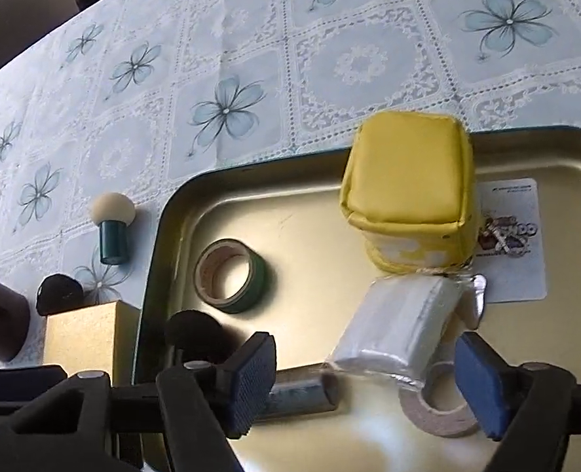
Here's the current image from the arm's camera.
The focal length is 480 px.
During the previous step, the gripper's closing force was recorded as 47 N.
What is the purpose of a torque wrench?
A torque wrench is used to tighten a fastener to a specified torque.
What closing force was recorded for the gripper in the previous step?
The recorded closing force was 47 N.
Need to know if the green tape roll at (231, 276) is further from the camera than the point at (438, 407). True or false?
True
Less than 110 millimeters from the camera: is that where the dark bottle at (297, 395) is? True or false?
False
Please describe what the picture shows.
The picture shows dark gripper fingers above a metallic tray holding a soft cube, a plastic-wrapped white packet, ring-shaped rolls and other small items.
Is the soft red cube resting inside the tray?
The soft cube is yellow, not red.
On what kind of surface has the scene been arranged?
The scene is arranged on a table covered with a pale blue, flower-patterned tablecloth.
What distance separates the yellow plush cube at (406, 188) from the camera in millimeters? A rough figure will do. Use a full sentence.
The distance between the lens and the yellow plush cube at (406, 188) is 230 millimeters.
